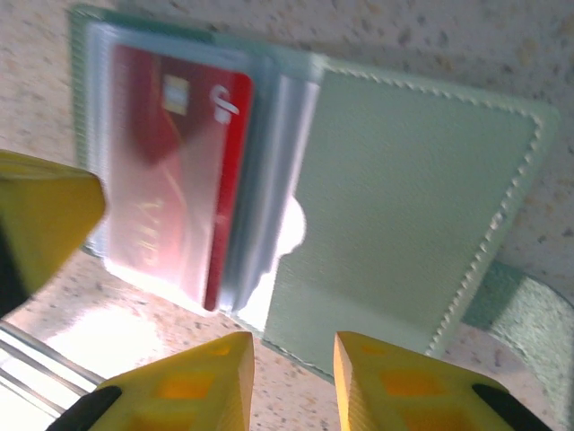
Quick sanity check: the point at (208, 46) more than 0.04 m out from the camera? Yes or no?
Yes.
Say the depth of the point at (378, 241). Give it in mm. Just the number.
110
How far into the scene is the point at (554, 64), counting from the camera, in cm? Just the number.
8.4
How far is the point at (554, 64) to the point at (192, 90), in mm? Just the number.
98
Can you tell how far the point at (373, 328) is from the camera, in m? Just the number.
0.123
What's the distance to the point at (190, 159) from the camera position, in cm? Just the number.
11.6
